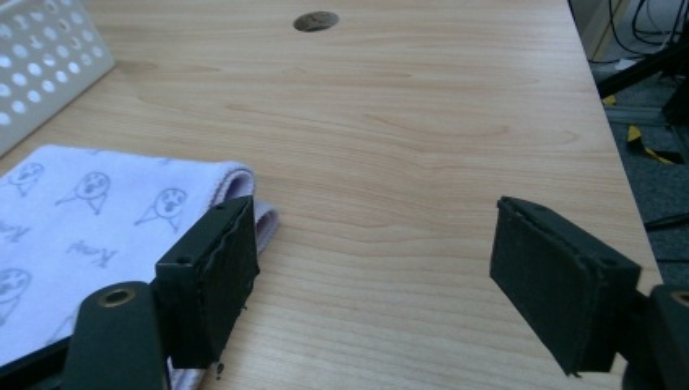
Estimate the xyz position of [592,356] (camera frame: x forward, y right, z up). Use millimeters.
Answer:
(67, 47, -31)

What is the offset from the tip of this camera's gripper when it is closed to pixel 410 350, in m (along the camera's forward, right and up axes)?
(0.039, 0.020, -0.061)

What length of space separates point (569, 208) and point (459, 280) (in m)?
0.08

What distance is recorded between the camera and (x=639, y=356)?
0.202 feet

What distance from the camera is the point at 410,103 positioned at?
0.26 metres

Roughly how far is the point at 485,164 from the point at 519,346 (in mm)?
108

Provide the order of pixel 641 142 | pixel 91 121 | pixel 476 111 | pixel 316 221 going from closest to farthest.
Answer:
pixel 316 221 → pixel 476 111 → pixel 91 121 → pixel 641 142

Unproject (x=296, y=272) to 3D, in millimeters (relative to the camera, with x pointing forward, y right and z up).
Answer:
(182, -24, -40)

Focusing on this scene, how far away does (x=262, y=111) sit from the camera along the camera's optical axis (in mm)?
278

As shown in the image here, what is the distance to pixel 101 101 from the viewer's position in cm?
31.3

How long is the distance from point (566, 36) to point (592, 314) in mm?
324

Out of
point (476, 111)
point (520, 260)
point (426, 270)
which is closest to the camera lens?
point (520, 260)

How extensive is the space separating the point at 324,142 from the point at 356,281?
108 mm

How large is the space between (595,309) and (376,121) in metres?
0.21

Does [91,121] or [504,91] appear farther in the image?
[91,121]

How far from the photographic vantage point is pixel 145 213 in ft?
0.60

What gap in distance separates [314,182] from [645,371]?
0.590 ft

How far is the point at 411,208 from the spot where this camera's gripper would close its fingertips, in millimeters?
93

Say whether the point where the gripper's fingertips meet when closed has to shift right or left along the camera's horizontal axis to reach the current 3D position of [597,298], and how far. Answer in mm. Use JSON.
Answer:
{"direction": "right", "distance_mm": 37}

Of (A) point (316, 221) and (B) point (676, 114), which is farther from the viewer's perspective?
(B) point (676, 114)

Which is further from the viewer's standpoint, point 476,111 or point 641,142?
point 641,142

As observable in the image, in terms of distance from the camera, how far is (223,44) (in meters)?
0.36

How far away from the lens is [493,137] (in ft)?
0.76

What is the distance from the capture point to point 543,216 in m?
0.08

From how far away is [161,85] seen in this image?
12.62 inches

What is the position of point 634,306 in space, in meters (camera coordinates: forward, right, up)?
(0.064, 0.053, -0.020)

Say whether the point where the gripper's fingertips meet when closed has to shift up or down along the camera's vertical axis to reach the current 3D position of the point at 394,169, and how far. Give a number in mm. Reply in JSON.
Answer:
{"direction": "up", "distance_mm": 22}
